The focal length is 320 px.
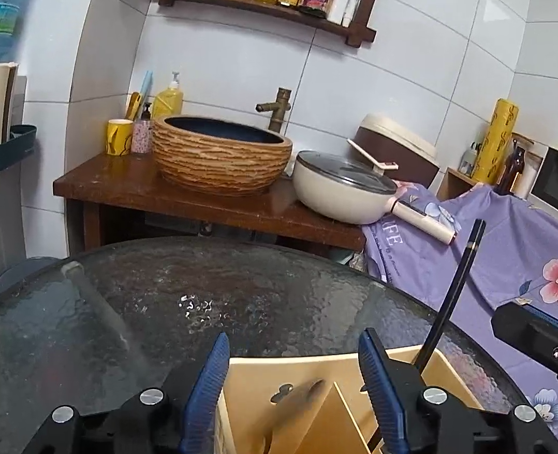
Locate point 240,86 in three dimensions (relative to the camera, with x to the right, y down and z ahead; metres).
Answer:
(-0.135, -0.487, 1.023)

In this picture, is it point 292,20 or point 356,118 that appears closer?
point 292,20

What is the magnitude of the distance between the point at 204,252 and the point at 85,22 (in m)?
0.648

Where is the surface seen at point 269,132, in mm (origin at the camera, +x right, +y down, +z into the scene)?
(-30, -293, 958)

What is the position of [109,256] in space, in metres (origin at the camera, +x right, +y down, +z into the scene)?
(-0.262, 0.041, 0.439)

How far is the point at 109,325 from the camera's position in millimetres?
322

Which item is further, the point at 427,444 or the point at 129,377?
the point at 129,377

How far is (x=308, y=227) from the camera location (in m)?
0.744

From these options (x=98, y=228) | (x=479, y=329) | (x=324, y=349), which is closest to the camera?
(x=324, y=349)

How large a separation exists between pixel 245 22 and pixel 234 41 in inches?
3.08

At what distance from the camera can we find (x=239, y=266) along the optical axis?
517mm

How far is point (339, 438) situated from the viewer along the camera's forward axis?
0.150 m

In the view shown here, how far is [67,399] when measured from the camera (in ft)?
0.713

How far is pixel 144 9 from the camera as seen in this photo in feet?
2.707

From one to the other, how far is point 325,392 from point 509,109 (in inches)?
49.31

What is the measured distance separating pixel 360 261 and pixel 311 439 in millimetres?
639

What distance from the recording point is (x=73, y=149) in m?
0.707

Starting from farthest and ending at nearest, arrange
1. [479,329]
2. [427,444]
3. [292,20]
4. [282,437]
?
[292,20]
[479,329]
[282,437]
[427,444]

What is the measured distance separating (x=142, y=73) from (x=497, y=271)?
1293 mm

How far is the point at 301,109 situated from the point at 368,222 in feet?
1.694

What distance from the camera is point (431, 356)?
0.175 meters

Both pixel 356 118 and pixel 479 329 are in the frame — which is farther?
pixel 356 118

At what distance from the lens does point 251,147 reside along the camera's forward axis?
2.313 ft
